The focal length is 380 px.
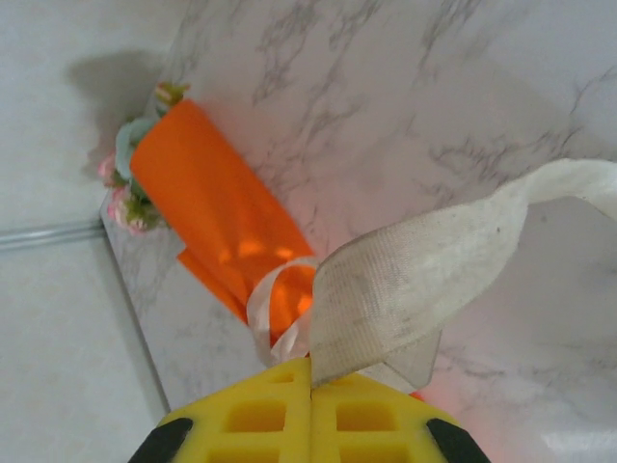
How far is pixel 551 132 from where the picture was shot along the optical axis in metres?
0.226

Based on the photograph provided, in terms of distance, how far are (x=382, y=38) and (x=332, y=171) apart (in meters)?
0.116

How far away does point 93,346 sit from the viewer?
767mm

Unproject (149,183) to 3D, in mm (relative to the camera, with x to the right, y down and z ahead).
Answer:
(-142, -46, 340)

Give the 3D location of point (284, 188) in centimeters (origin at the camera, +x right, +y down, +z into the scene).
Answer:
(-2.4, -4.8, 39.7)

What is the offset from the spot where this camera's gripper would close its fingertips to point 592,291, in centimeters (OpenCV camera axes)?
(17.0, -0.2, 13.2)

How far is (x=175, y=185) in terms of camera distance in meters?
0.340

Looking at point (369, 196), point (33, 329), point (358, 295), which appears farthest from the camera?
point (33, 329)

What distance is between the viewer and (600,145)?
0.211m

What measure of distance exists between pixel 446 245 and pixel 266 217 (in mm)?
289

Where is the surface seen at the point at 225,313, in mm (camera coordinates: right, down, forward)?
(-115, 108, 524)

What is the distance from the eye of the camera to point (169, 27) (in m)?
0.474

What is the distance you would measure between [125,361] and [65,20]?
2.098 feet

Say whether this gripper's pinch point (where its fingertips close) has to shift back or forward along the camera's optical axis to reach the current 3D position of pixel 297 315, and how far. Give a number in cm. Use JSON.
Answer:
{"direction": "forward", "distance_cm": 21.1}

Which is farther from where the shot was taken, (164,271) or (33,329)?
(33,329)

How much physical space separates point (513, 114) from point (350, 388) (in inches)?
9.06

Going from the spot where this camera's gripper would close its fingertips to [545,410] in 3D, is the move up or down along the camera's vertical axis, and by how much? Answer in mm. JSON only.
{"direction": "down", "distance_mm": 83}

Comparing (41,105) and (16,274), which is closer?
(41,105)

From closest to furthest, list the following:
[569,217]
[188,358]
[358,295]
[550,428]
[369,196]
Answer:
[358,295], [569,217], [550,428], [369,196], [188,358]

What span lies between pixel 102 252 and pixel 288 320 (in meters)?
0.721

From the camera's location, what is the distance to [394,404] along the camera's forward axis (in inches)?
2.71

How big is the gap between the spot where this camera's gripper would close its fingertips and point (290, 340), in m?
0.210

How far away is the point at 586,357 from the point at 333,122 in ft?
0.837

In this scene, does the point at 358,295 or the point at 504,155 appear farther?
the point at 504,155

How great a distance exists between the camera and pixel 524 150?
0.238 metres

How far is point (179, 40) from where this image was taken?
48.6 cm

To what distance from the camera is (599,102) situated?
20.9 centimetres
